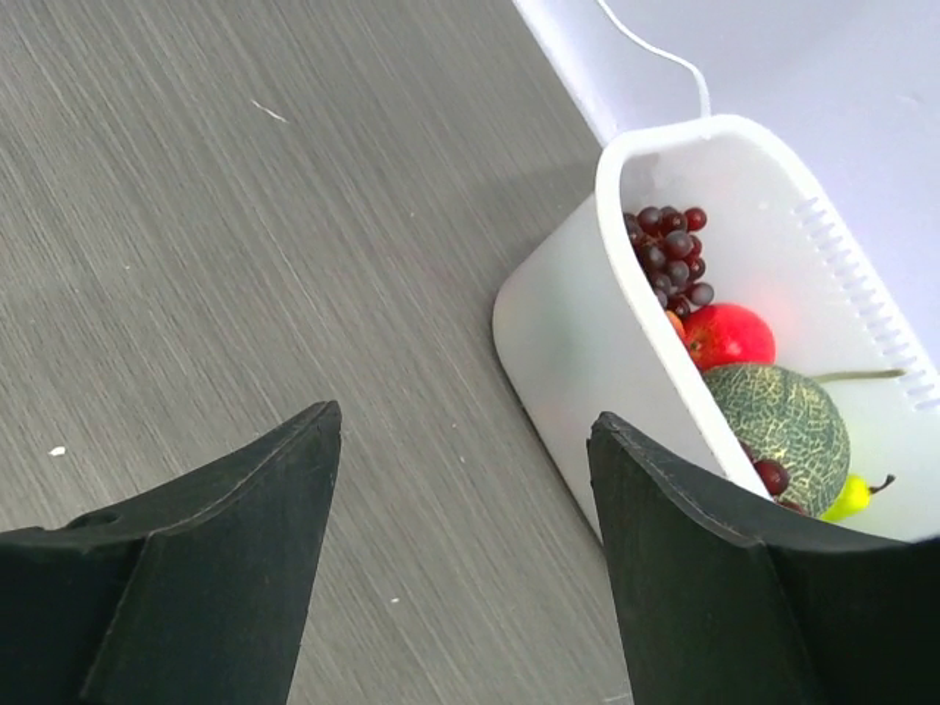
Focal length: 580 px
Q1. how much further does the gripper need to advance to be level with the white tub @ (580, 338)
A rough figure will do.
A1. 12 centimeters.

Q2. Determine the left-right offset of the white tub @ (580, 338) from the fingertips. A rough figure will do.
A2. Right by 6 centimeters.

